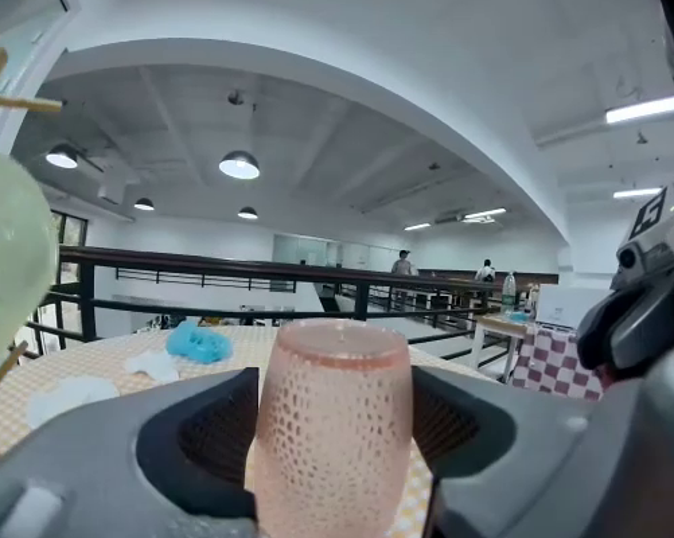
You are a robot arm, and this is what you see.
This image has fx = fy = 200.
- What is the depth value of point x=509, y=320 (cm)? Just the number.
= 108.8
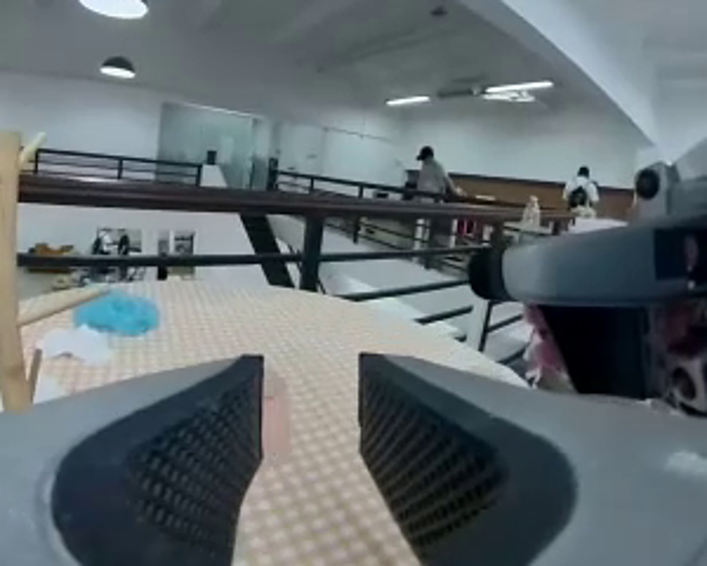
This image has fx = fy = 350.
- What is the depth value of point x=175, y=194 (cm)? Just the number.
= 95.8
